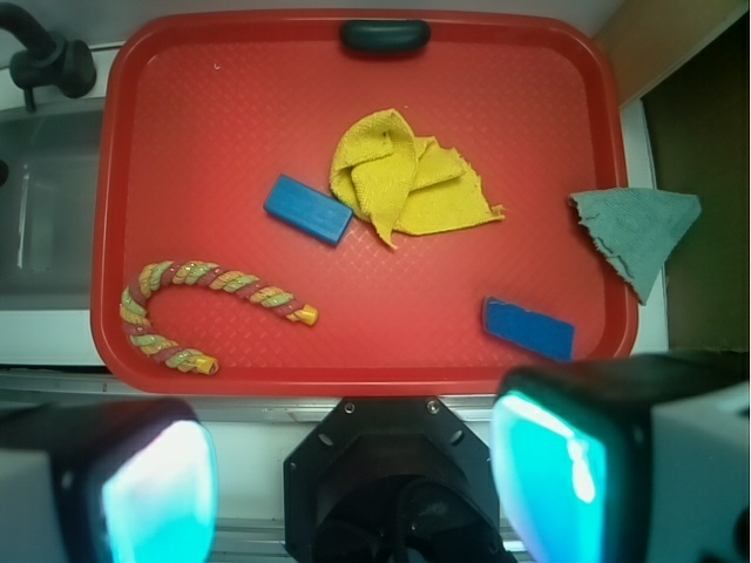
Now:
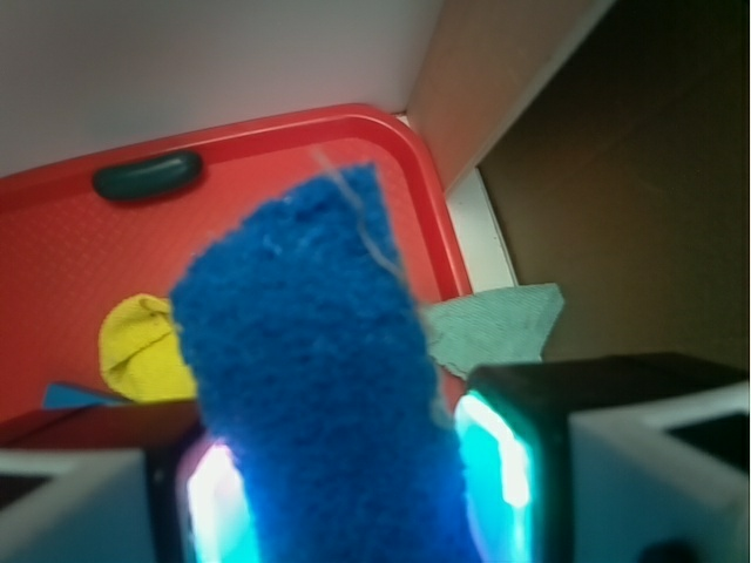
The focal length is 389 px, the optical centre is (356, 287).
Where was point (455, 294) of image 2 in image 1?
[614, 186]
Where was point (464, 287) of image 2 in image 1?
[621, 182]
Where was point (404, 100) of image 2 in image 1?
[594, 31]
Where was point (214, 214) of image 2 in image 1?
[427, 81]
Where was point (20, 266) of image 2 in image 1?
[260, 86]
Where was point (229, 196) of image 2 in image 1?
[441, 70]
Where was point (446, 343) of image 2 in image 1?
[600, 221]
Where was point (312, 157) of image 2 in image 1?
[514, 56]
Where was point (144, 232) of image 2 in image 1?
[369, 83]
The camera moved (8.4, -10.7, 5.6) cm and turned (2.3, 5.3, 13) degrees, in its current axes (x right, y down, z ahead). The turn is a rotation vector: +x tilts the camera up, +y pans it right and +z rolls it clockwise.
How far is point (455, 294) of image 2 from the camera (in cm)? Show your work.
Same point in image 1: (614, 186)
Lens distortion: too large to triangulate
Depth by eye: about 24.6 cm
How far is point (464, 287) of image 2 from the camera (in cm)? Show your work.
Same point in image 1: (621, 182)
Lens distortion: too large to triangulate
Depth by eye: about 24.4 cm
